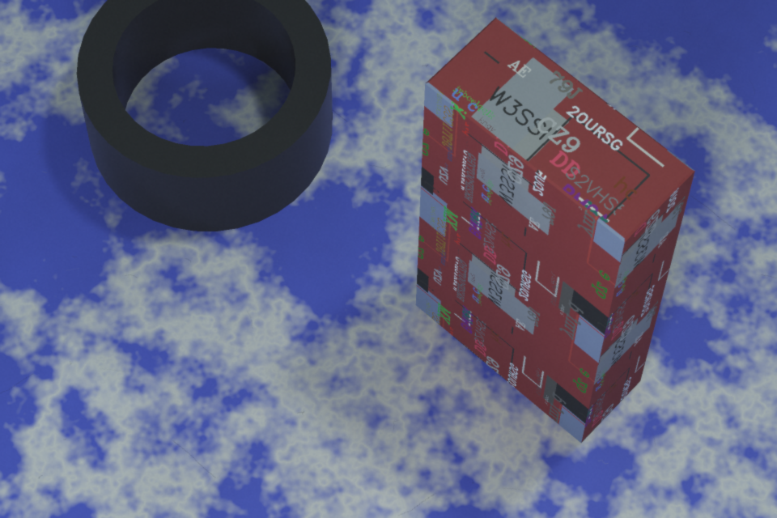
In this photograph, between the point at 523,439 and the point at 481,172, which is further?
the point at 523,439

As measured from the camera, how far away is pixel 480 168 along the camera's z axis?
33.00 inches

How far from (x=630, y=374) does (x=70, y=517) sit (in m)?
0.231

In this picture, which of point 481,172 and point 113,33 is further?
point 113,33

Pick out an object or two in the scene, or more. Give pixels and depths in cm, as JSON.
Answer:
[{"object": "box", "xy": [544, 227], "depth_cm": 83.3}]

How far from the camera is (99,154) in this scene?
98.9 cm

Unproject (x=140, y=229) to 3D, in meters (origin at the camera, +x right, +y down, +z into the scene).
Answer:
(-0.105, -0.013, 0.999)

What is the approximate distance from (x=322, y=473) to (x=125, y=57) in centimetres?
19.8

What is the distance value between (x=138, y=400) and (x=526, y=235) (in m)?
0.201

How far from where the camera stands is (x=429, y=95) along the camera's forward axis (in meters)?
0.826

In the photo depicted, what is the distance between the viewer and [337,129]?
1022 mm

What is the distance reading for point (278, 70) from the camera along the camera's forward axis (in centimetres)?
103.0

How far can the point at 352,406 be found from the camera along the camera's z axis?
96.4cm

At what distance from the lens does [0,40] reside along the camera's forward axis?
40.95 inches

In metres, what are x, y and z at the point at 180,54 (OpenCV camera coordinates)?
(-0.091, -0.090, 1.038)

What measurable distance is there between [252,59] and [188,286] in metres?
0.113

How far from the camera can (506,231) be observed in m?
0.860

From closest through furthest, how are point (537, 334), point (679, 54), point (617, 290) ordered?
point (617, 290)
point (537, 334)
point (679, 54)
